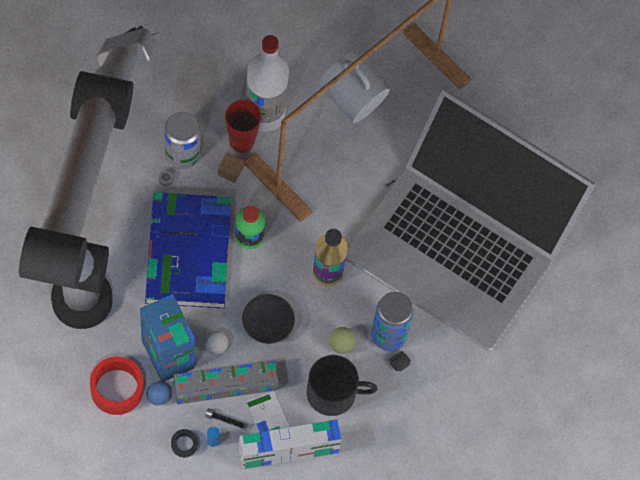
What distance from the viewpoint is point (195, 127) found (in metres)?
4.336

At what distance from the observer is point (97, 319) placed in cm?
428.1

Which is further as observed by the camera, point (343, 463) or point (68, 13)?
point (68, 13)

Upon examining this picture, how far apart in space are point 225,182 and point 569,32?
744 mm

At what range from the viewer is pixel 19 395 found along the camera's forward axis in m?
4.252

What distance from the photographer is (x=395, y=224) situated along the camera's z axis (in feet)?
14.449

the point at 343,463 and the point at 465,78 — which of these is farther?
the point at 465,78

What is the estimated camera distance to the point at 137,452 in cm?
422.4

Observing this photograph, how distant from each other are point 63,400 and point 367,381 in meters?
0.550

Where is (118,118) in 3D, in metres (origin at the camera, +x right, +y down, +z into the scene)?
(-0.346, -0.209, 4.045)

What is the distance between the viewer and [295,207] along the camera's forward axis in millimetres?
4406

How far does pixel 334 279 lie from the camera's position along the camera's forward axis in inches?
170.67

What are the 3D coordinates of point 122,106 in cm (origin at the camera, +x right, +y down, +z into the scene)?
(-33.9, -22.9, 403.7)

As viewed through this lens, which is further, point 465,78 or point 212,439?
point 465,78

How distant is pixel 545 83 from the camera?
454.5 cm

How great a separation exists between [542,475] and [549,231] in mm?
456

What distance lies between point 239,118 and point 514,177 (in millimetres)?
530
